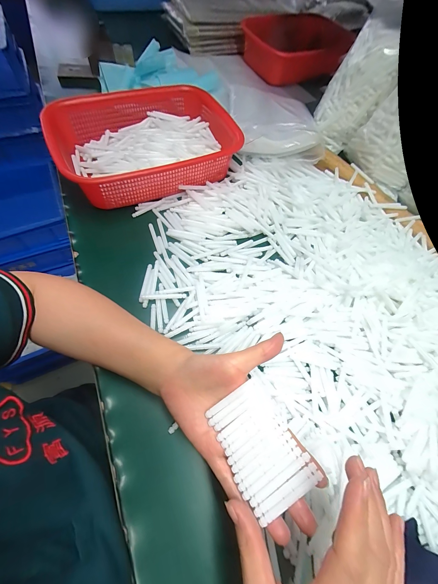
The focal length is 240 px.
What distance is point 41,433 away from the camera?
0.202 meters

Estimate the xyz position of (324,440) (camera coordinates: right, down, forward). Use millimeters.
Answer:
(114, 161, 266)

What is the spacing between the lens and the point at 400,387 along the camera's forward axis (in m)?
0.297

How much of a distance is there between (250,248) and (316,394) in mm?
224

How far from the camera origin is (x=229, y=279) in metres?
0.346

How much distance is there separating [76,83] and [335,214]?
634 millimetres

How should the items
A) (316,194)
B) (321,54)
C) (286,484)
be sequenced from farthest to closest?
(321,54), (316,194), (286,484)

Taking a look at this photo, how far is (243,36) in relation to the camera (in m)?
0.638

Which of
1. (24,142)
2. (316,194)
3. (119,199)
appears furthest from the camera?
(24,142)

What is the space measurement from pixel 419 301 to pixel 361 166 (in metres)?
0.290

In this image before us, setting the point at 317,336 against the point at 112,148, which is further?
the point at 112,148

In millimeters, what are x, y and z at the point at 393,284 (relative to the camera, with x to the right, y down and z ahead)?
(244, -11, 344)

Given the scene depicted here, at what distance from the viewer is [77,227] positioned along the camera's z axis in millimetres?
372

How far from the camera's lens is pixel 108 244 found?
1.219 feet

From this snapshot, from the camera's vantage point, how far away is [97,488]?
0.715 feet

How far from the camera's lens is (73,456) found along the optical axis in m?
0.212

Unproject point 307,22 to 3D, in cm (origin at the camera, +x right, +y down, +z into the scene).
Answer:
(23.8, -72.7, 66.1)

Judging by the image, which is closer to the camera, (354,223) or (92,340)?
(92,340)

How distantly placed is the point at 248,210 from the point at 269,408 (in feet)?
1.011

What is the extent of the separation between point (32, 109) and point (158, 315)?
899 millimetres

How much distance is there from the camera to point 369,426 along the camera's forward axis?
0.275 metres

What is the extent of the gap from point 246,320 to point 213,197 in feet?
0.721

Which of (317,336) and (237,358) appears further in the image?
(317,336)
